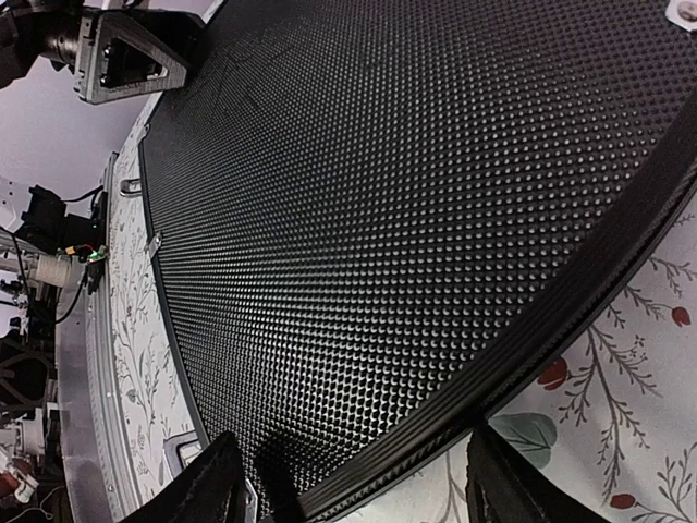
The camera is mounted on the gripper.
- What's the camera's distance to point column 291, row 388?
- Roughly 10 cm from the viewpoint.
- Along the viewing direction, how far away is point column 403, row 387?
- 8 cm.
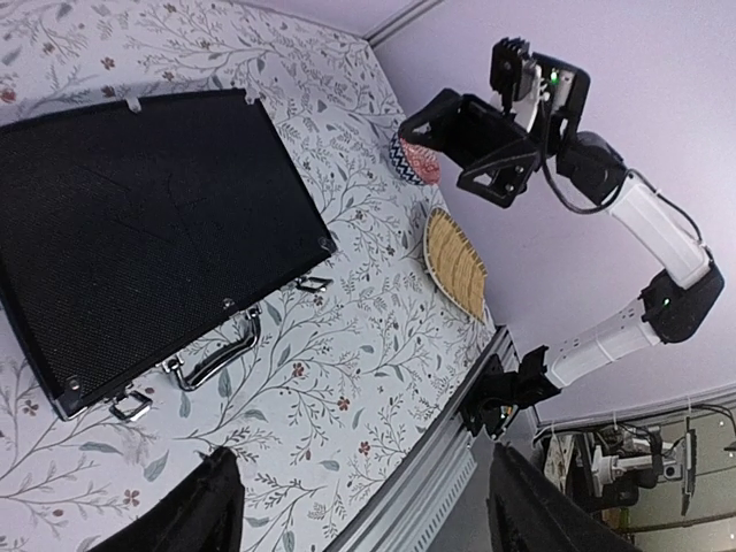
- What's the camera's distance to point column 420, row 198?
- Roughly 71 cm from the viewpoint.
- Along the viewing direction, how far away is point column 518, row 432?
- 76 cm.
